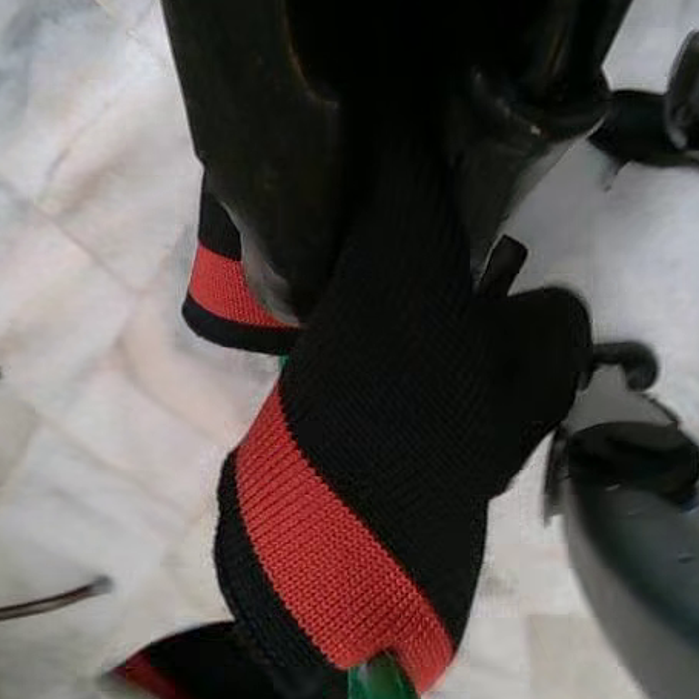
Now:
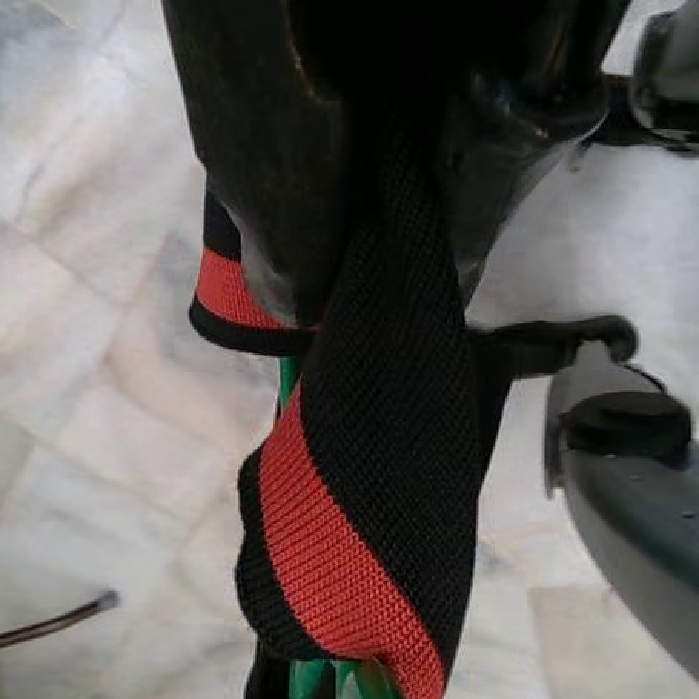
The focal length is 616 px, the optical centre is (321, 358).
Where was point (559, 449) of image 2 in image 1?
[560, 476]
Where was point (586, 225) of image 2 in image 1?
[613, 246]
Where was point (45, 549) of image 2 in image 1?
[44, 528]
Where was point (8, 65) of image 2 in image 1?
[42, 44]
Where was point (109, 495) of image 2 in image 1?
[111, 481]
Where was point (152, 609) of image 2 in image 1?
[145, 598]
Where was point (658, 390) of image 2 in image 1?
[671, 424]
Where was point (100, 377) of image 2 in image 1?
[110, 362]
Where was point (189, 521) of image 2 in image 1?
[188, 514]
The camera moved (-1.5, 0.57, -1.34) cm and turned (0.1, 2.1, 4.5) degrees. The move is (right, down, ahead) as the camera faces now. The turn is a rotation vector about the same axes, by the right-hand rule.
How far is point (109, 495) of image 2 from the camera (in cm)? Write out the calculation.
Match in image 1: (111, 481)
Lens distortion: small
Corrected for the turn = (111, 481) rotated by (-0.1, -2.1, -4.5) degrees = (96, 501)
Shift in x = 96 - 109 = -13 px
Pixels from centre = 96 - 321 = -225 px
Depth = (focal length * move right - pixels from centre * move ahead) / shift = (616 * (-1.5) - (-225) * (-1.34)) / (-13) = (-924 - 301.5) / (-13) = -1225.5 / (-13) = 94.3 cm
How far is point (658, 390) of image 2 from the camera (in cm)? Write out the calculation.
Match in image 1: (671, 424)
Lens distortion: small
Corrected for the turn = (671, 424) rotated by (-0.1, -2.1, -4.5) degrees = (646, 398)
Shift in x = 646 - 658 = -12 px
Pixels from centre = 646 - 321 = 325 px
Depth = (focal length * move right - pixels from centre * move ahead) / shift = (616 * (-1.5) - 325 * (-1.34)) / (-12) = (-924 - (-435.5)) / (-12) = -488.5 / (-12) = 40.7 cm
